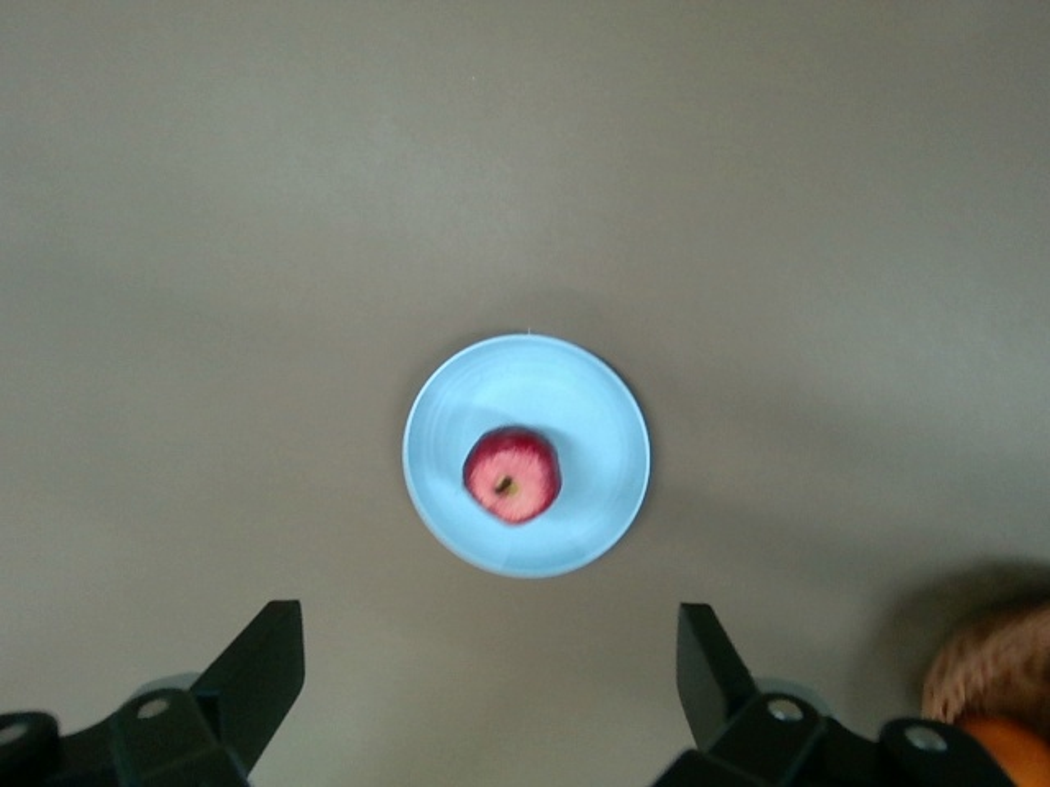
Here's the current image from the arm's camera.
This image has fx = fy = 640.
To fill a windowsill from end to end, which would you need a greater number of, the light blue plate at pixel (542, 384) or the dark red apple? -> The dark red apple.
Would the claim that the dark red apple is smaller than the light blue plate at pixel (542, 384) be incorrect for the real objects? -> No.
